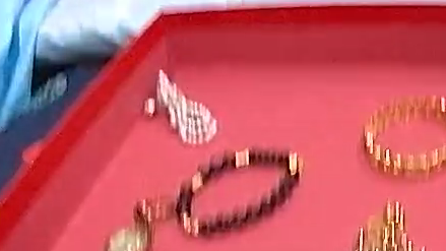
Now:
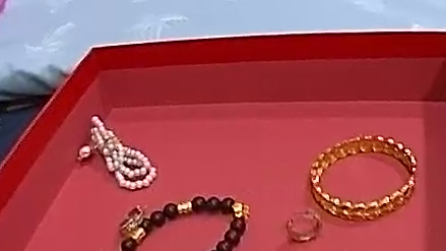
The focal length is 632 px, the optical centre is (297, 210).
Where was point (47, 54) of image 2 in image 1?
[117, 16]
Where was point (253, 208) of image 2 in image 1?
[307, 161]
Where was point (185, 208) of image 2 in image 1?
[243, 159]
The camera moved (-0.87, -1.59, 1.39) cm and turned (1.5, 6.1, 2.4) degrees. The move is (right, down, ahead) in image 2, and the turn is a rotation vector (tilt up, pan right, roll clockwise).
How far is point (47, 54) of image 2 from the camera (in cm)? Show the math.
Same point in image 1: (117, 16)
Lens distortion: too large to triangulate
Depth by eye ≈ 42.4 cm
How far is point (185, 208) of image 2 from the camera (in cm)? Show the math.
Same point in image 1: (243, 159)
Lens distortion: small
Corrected for the turn = (243, 159) rotated by (-1.5, -6.1, -2.4) degrees = (173, 179)
Parallax in y = 179 - 208 = -29 px
Pixels from centre = 179 - 210 = -31 px
Depth = (focal length × move down - pixels from centre × move ahead) / parallax = (632 × (-1.59) - (-31) × 1.39) / (-29) = (-1004.88 - (-43.09)) / (-29) = -961.79 / (-29) = 33.2 cm
